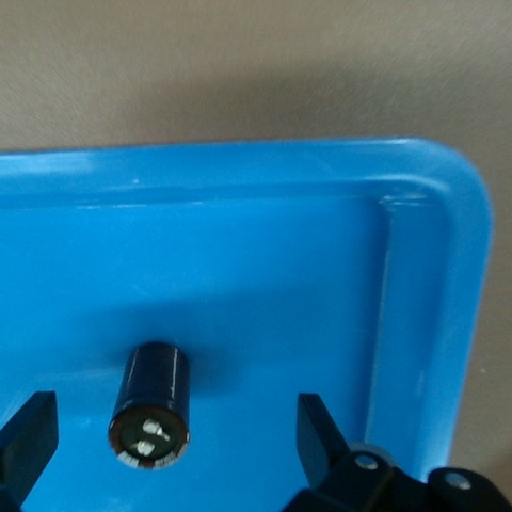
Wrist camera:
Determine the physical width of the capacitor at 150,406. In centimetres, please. That'd be about 2.7 cm.
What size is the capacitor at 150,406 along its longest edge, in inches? 2.1 in end to end.
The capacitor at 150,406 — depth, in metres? Looks like 0.148 m.
